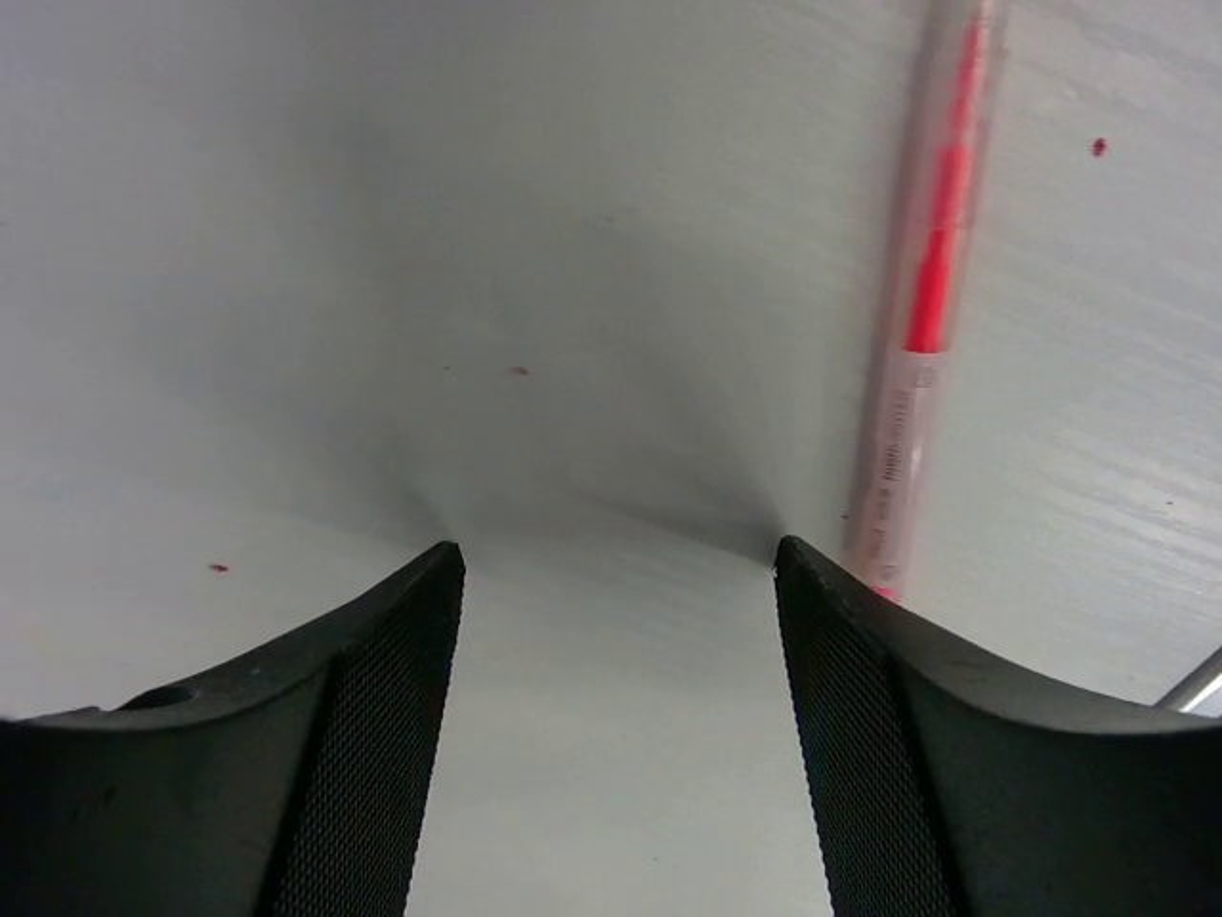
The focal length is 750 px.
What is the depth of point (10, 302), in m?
0.13
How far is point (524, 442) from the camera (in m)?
0.14
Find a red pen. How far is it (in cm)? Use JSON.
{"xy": [965, 52], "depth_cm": 10.5}
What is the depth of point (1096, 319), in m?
0.12
